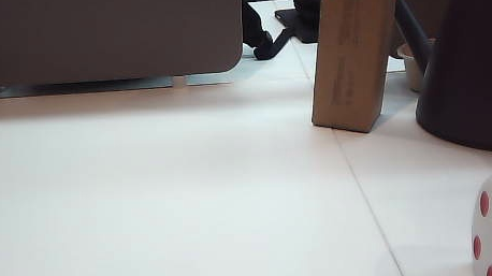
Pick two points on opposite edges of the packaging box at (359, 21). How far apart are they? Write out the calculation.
True size: about 7.2 cm
Opposite edges: (320, 19), (391, 24)
Size in the image = sqrt((391 - 320)^2 + (24 - 19)^2) = 71 px
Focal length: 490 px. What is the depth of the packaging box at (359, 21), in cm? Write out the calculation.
Distance from the camera = focal length * true size / size in the image = 490 * 7.2 / 71 = 49.7 cm
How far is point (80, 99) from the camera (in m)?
0.772
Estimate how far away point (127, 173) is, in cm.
52.7
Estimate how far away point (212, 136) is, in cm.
59.5
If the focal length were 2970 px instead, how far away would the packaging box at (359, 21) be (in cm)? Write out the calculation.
Distance from the camera = focal length * true size / size in the image = 2970 * 7.2 / 71 = 301.2 cm
